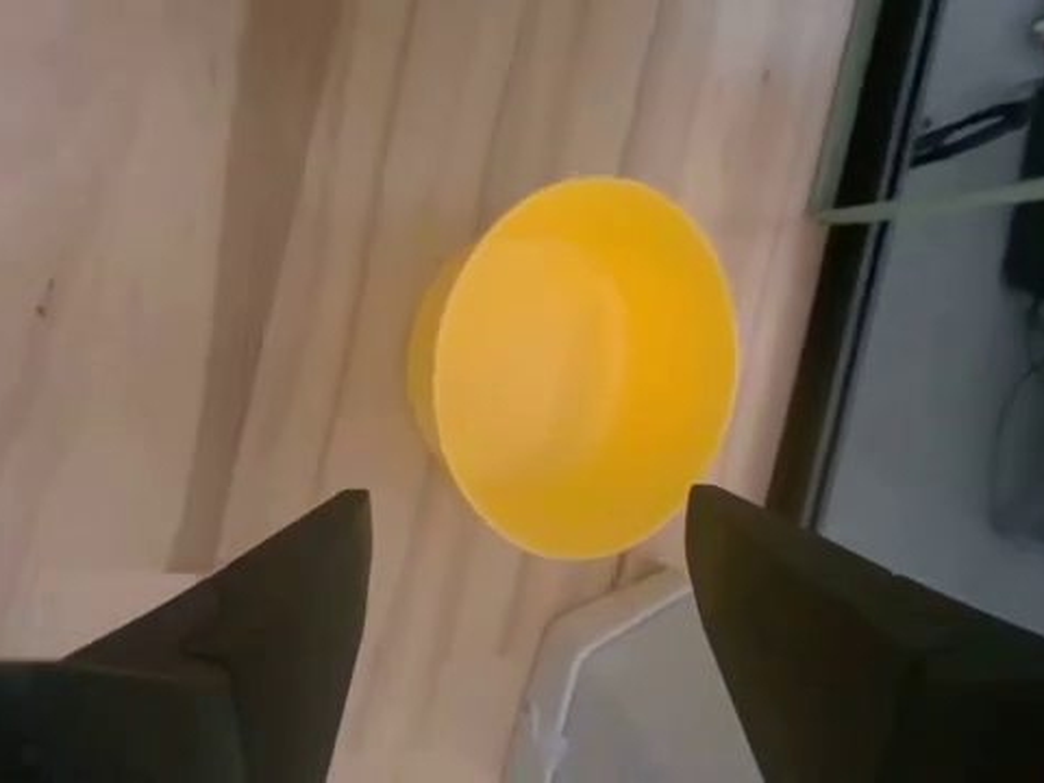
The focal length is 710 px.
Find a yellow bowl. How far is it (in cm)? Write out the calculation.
Pixel: (573, 333)
Edges: (452, 475), (719, 261)
Apparent size = sqrt((719 - 452)**2 + (475 - 261)**2) = 342 px
Real size ~ 11.6 cm
Depth = focal length * real size / apparent size = 710 * 11.6 / 342 = 24.1 cm
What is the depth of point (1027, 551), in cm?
233.4
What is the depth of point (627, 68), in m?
0.27
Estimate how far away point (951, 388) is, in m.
2.01
